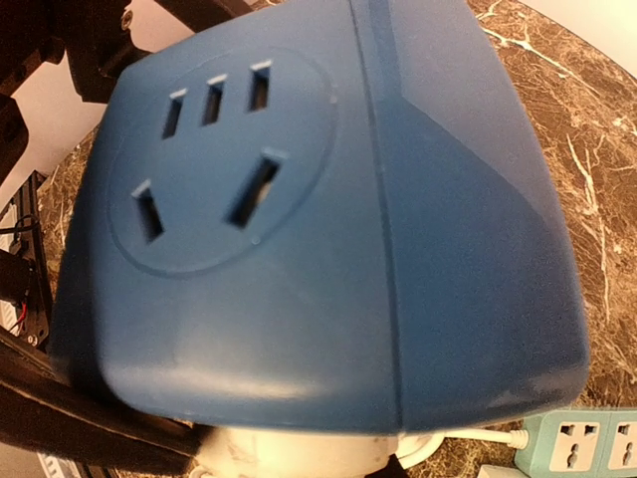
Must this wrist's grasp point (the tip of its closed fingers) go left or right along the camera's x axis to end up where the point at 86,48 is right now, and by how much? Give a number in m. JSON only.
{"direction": "left", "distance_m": 0.062}

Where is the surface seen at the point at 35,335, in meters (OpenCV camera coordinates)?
(-0.331, 0.115, 0.310)

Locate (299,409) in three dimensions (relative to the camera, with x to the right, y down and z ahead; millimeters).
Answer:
(-1, 12, 22)

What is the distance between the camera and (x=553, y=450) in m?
0.15

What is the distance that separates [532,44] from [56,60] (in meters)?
0.43

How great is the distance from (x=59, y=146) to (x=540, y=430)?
2.262 ft

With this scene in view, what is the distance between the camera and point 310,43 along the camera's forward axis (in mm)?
39

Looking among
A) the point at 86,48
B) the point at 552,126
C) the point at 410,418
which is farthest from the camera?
the point at 552,126

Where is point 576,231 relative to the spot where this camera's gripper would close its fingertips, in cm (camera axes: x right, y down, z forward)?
(21.5, -5.9, 12.3)

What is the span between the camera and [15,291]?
0.31 meters

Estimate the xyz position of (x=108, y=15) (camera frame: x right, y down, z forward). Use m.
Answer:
(-0.053, -0.059, 0.066)

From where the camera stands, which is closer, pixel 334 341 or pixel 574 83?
pixel 334 341

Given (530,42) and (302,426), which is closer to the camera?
(302,426)

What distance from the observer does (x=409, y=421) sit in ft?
0.07

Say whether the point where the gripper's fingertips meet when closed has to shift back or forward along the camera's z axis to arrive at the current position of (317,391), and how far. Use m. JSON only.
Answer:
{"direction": "back", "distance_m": 0.072}

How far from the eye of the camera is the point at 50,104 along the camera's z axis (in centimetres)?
39.0

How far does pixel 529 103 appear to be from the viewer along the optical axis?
0.27 meters

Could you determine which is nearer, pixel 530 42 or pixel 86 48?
pixel 86 48

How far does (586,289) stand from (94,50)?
1.031 ft

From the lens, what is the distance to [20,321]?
0.32m

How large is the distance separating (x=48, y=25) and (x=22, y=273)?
15.79 inches

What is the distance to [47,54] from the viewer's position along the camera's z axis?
7.6 cm

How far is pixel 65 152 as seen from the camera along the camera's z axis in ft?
1.51

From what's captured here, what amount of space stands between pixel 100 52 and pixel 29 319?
41.3 cm

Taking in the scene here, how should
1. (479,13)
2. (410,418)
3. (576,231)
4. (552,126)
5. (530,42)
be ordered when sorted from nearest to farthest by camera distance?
(410,418) → (576,231) → (552,126) → (530,42) → (479,13)

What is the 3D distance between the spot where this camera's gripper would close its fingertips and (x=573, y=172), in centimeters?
29.0

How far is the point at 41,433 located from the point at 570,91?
416 millimetres
